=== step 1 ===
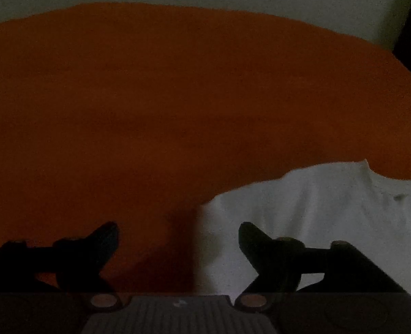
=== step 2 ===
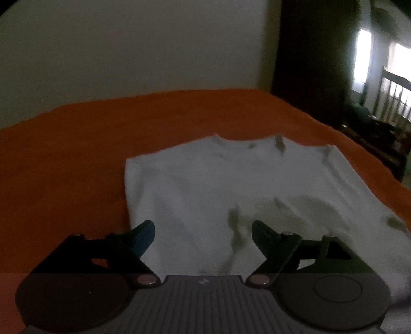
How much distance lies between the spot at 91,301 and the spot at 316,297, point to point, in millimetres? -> approx 72 mm
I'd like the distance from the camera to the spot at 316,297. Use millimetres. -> I'd estimate 43 mm.
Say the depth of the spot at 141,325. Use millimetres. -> Maybe 38 mm.
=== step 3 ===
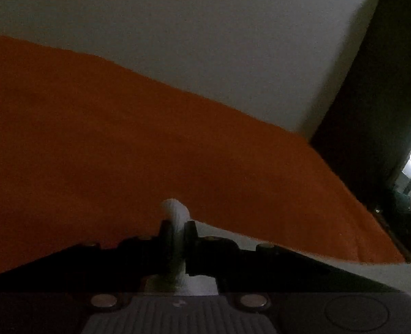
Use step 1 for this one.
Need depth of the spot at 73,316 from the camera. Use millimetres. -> 50 mm, roughly.
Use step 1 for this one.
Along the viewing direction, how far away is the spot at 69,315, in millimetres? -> 50 mm.
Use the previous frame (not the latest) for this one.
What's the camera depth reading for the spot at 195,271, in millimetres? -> It's about 176 mm away.
